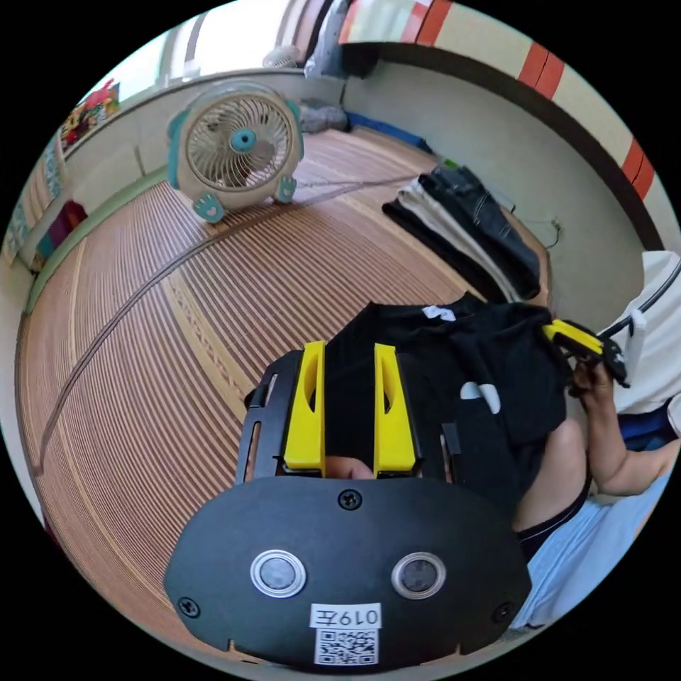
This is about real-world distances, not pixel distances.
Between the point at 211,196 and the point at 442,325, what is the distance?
1.506 ft

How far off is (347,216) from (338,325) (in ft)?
0.88

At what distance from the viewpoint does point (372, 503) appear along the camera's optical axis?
0.148 feet

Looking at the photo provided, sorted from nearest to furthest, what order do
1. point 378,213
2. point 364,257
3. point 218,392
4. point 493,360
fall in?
1. point 218,392
2. point 493,360
3. point 364,257
4. point 378,213

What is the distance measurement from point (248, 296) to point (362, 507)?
276 millimetres

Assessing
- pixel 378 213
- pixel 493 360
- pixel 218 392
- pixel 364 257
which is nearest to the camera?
pixel 218 392

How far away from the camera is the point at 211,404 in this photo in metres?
0.19

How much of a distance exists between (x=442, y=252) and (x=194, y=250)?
0.48 metres

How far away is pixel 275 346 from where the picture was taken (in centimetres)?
23.4

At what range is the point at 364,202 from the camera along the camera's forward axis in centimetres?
41.0

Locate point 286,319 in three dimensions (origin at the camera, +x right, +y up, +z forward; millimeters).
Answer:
(-74, 35, 251)

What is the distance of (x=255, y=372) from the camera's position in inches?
8.54

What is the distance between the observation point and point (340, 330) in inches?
10.21

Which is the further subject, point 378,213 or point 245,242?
point 378,213

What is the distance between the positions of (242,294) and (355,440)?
238mm

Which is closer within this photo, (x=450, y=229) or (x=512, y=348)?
(x=512, y=348)

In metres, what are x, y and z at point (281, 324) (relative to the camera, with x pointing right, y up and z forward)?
(-0.079, 0.028, 0.247)

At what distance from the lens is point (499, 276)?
303 millimetres

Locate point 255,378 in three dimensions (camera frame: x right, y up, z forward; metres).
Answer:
(-0.101, -0.036, 0.214)

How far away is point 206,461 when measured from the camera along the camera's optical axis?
6.53 inches

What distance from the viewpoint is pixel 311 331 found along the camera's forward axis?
25.0cm

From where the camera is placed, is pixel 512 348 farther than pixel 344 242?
No

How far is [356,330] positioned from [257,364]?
12.8cm
